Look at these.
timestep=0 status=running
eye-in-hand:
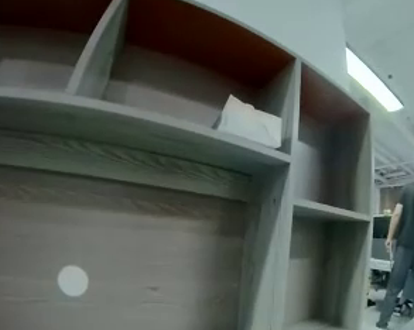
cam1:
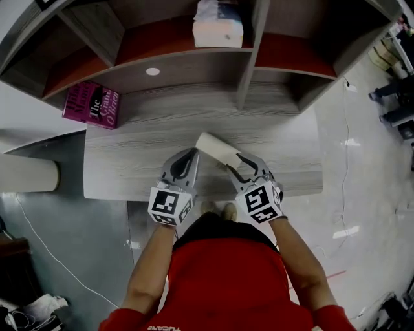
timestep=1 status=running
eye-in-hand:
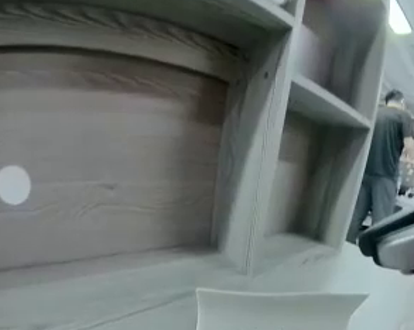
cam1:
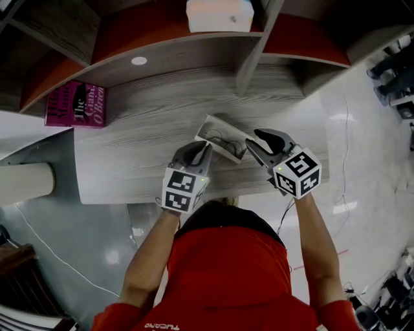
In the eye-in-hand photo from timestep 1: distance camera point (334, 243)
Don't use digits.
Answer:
Thirty-nine centimetres.
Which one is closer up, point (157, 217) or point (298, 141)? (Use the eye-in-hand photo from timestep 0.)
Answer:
Point (157, 217).
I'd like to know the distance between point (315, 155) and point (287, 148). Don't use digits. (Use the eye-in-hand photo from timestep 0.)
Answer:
Twenty-four centimetres.
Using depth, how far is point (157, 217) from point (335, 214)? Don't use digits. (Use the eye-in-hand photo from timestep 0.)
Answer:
Thirty-three centimetres.
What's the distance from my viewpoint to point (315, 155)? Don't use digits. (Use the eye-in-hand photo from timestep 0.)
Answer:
Fifty-two centimetres.
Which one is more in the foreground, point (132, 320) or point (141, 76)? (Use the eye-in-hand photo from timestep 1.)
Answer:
Point (132, 320).
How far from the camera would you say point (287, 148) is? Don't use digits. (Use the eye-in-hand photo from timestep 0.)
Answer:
Thirty-three centimetres.
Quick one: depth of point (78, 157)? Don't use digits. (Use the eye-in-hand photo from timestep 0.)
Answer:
Thirty-three centimetres.
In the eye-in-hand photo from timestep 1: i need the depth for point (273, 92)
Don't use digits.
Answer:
Twenty-six centimetres.
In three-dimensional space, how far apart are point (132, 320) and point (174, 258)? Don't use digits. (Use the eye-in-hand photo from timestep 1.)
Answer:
Thirteen centimetres.
